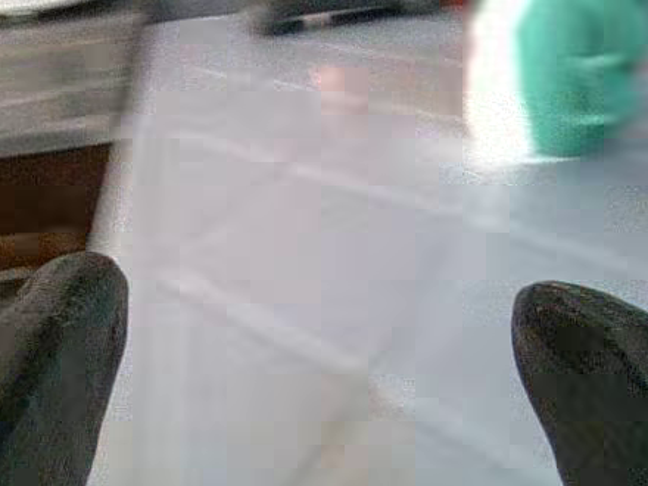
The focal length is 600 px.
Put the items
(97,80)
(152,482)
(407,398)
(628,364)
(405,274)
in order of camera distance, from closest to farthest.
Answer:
(628,364)
(152,482)
(407,398)
(405,274)
(97,80)

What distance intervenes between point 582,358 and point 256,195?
0.233 m

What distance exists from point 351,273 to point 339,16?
479mm

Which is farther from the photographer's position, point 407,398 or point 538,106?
point 538,106

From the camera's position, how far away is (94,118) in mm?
419

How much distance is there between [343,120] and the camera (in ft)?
1.282

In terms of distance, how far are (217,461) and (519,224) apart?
172mm

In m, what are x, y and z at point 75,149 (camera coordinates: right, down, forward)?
(-0.179, -0.068, 0.418)

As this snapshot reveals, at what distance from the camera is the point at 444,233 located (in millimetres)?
265

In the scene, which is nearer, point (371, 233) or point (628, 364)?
point (628, 364)

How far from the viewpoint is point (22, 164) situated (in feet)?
1.365

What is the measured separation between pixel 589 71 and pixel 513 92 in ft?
0.118

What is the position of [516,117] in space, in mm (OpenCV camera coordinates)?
(99, -65, 316)

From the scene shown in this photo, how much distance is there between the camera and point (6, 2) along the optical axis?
69.2 cm

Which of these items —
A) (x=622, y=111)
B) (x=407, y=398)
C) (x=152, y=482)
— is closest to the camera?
(x=152, y=482)

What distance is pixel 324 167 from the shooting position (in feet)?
1.082

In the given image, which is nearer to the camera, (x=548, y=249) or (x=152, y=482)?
(x=152, y=482)

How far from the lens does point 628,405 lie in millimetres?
75

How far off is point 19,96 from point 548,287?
47.9cm

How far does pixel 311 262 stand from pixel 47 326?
7.01 inches

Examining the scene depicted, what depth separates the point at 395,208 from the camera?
285mm

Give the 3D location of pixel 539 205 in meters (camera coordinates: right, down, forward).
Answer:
(0.099, -0.017, 0.282)

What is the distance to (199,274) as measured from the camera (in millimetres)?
243
